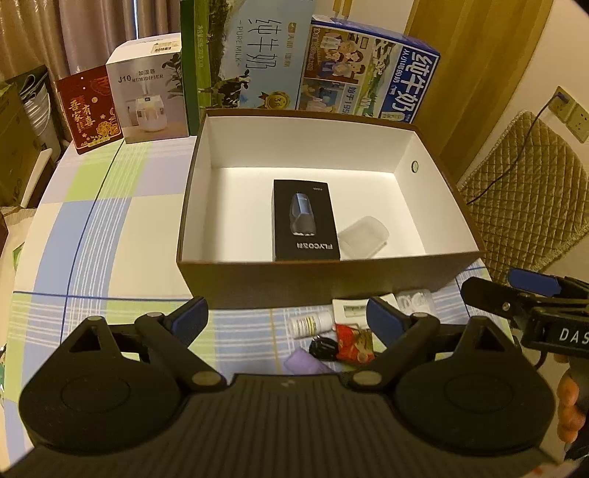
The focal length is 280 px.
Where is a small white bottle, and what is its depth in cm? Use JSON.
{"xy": [309, 325], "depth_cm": 29.6}
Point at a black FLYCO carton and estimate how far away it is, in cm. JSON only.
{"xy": [306, 221], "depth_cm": 34.8}
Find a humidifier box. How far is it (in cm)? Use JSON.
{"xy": [151, 96], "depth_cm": 39.0}
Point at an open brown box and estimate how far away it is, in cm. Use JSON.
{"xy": [258, 283], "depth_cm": 25.9}
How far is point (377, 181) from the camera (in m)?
0.476
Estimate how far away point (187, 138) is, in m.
0.486
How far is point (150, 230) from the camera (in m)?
0.364
